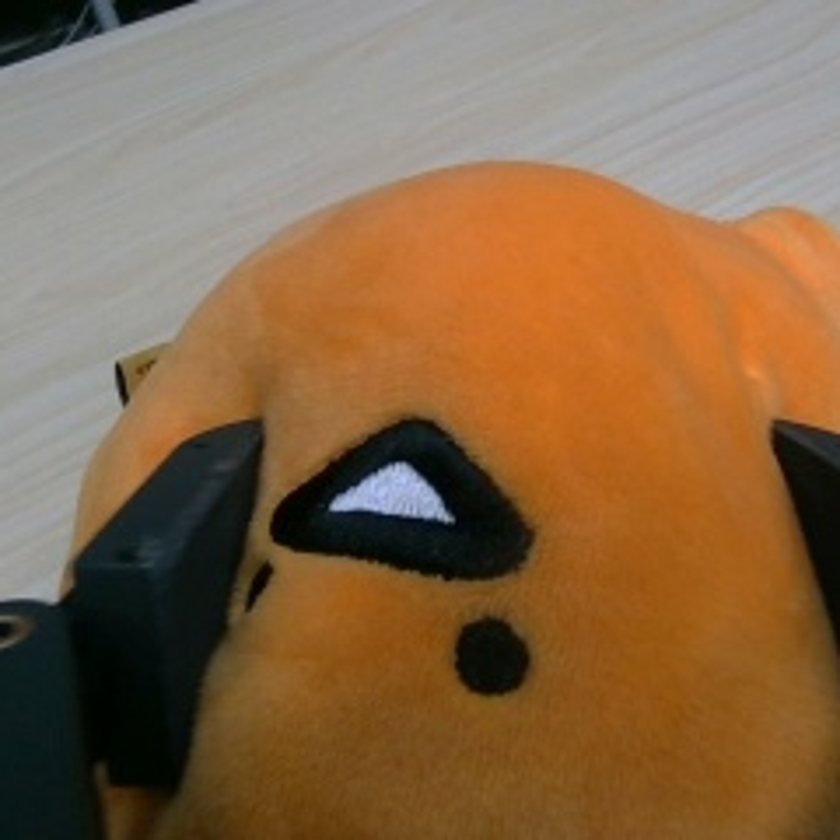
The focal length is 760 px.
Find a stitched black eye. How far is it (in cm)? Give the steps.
Position in the image: (404, 509)
Endpoints: (316, 476), (519, 516)
Size in the image = √((519 - 316)² + (516 - 476)²) = 207 px
Actual size ≈ 2.2 cm
Depth = focal length × actual size / size in the image = 760 × 2.2 / 207 = 8.1 cm
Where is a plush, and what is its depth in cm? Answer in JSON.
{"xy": [526, 659], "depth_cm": 7.2}
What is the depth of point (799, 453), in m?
0.09
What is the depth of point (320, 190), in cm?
27.2
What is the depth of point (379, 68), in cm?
32.5
